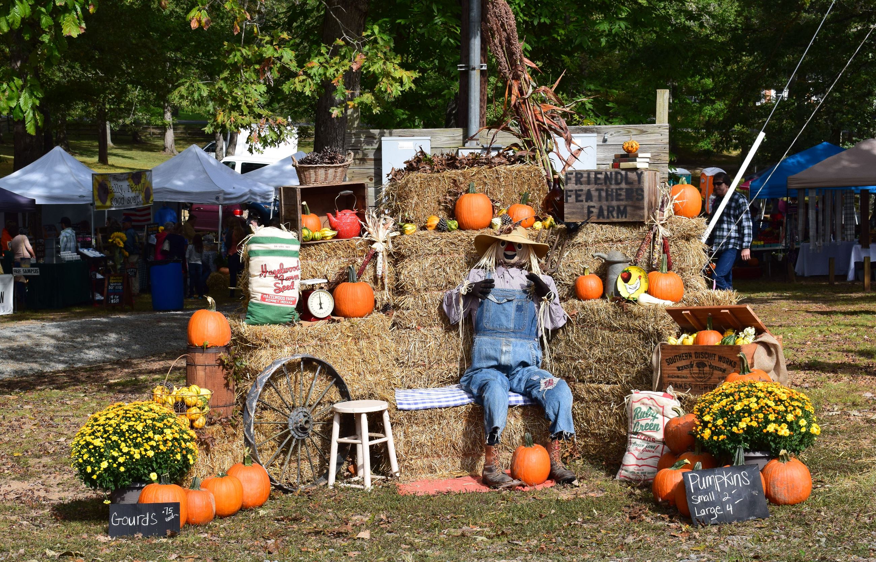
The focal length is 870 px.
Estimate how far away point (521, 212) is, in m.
7.770
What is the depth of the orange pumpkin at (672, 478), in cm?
562.9
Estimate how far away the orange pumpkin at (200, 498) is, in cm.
553.9
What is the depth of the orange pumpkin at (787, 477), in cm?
536.3
